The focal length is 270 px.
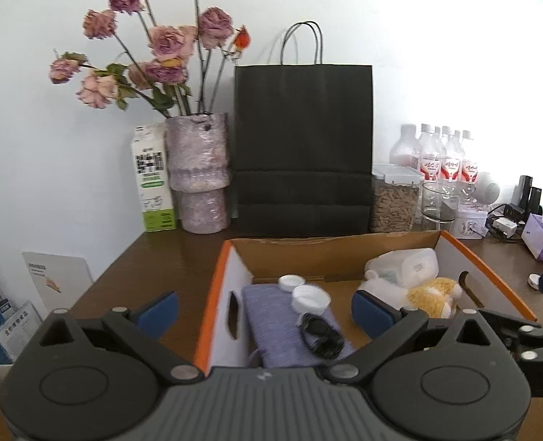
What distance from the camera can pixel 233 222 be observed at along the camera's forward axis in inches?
23.36

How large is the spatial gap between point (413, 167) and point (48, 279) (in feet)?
4.250

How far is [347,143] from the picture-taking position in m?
0.461

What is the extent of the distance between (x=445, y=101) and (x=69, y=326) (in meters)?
0.724

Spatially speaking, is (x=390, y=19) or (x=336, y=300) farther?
(x=390, y=19)

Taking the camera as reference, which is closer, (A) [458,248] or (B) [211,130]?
(A) [458,248]

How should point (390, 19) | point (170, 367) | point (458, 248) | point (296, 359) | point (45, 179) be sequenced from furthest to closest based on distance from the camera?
point (45, 179) > point (390, 19) > point (458, 248) > point (296, 359) > point (170, 367)

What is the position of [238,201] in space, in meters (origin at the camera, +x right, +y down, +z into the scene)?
(-0.064, -0.037, 0.526)

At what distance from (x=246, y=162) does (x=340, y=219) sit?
0.688 ft

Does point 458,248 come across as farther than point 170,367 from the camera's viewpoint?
Yes

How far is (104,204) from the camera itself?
67.1 centimetres

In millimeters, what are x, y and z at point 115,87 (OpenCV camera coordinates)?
(-276, -240, 385)

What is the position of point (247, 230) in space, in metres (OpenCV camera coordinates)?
(-0.047, 0.020, 0.543)

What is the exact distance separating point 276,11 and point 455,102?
0.466 m

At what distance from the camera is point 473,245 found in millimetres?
458

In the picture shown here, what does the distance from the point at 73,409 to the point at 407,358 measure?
80 mm

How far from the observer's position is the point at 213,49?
49.7cm

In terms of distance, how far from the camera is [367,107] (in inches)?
16.85

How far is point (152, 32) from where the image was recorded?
31.6 cm

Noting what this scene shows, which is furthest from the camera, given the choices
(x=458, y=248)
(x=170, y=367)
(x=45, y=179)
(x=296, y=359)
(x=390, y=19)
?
(x=45, y=179)

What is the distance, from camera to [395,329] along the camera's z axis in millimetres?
76

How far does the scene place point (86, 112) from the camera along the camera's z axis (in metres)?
0.573

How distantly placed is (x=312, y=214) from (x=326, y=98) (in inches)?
8.66
